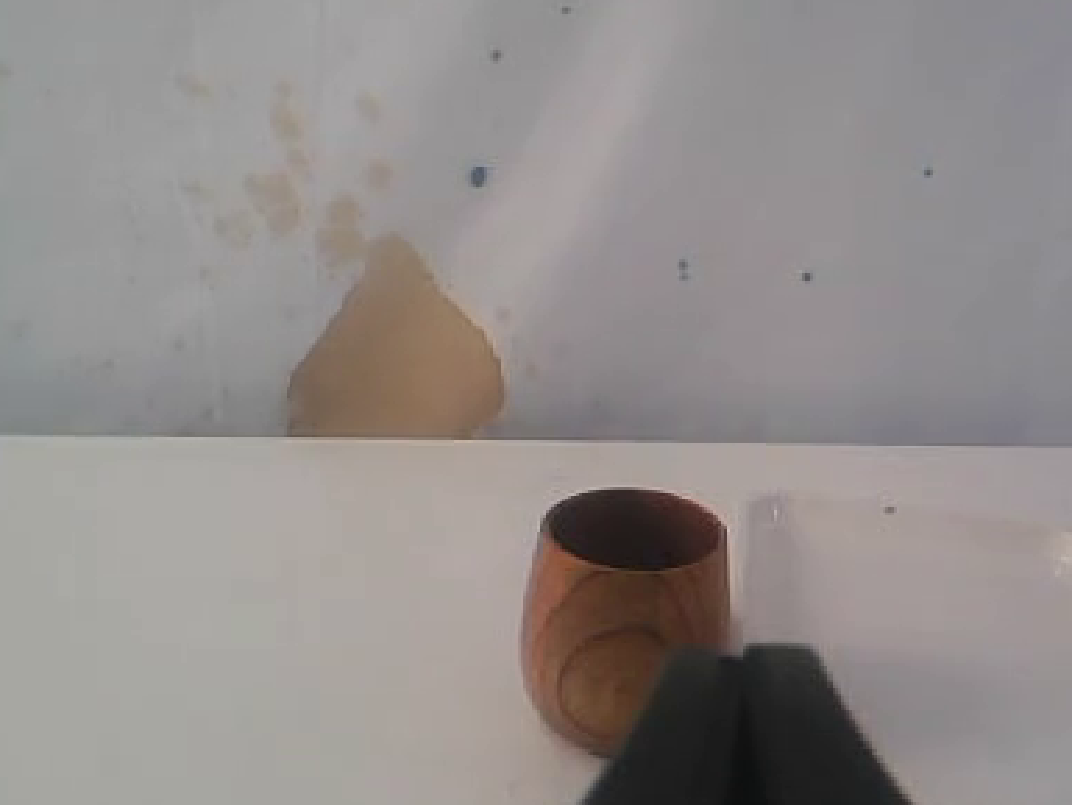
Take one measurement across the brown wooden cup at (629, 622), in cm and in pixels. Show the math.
Real size ≈ 6.1 cm
Endpoints: (524, 622), (728, 622)
Size in pixels = 728 − 524 = 204 px
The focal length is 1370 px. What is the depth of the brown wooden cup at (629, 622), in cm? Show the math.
Depth = focal length × real size ÷ size in pixels = 1370 × 6.1 ÷ 204 = 41.0 cm
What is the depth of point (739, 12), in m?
0.596
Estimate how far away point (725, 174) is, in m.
0.622
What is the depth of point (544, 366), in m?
0.642
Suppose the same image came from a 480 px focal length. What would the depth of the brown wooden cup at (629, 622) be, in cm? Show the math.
Depth = focal length × real size ÷ size in pixels = 480 × 6.1 ÷ 204 = 14.4 cm
